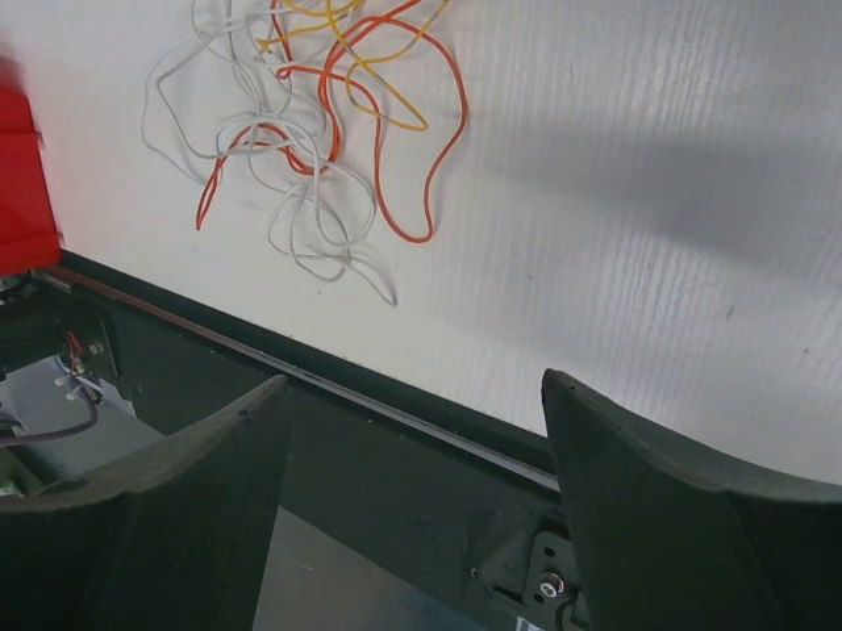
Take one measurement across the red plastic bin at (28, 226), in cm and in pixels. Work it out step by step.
Physical size ≈ 13.1 cm
Edges: (30, 112), (30, 268)
Size in pixels = 268 - 112 = 156 px
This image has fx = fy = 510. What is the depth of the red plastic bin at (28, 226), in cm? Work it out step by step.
Depth = focal length × physical size / size in pixels = 510 × 13.1 / 156 = 42.8 cm
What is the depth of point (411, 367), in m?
0.292
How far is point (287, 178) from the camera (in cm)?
28.6
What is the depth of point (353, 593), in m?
0.415
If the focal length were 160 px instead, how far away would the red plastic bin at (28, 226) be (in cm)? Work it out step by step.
Depth = focal length × physical size / size in pixels = 160 × 13.1 / 156 = 13.4 cm
